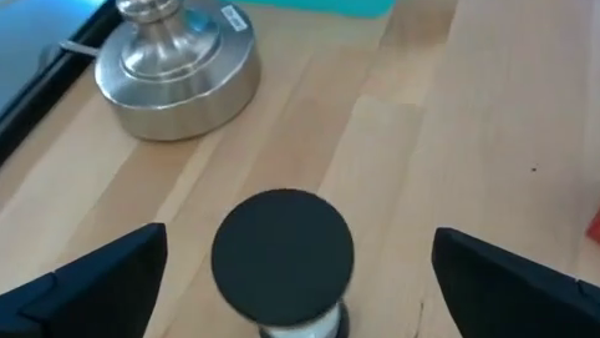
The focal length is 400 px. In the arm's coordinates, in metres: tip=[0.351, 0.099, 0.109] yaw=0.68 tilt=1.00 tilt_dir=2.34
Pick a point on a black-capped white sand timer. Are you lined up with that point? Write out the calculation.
Black-capped white sand timer: pixel (283, 247)
Where the gripper would land, going straight down: (301, 272)
Gap right in the picture ≈ -0.006 m
Gap up in the picture ≈ 0.009 m
Picture right, in the arm's axes = (cos(yaw), sin(yaw)) = (cos(0.68), sin(0.68)) = (0.778, 0.629)
Picture up, in the arm's axes = (-sin(yaw), cos(yaw)) = (-0.629, 0.778)
Move = gap right × picture right + gap up × picture up = -0.006 × (0.778, 0.629) + 0.009 × (-0.629, 0.778) = (-0.010, 0.003) m
Target = tip + move = (0.351, 0.099) + (-0.010, 0.003) = (0.341, 0.102) m
Distance to move = √((-0.010)² + 0.003²) = 0.010 m
Lined up (within 0.02 m)? 0.010 < 0.02, so yes
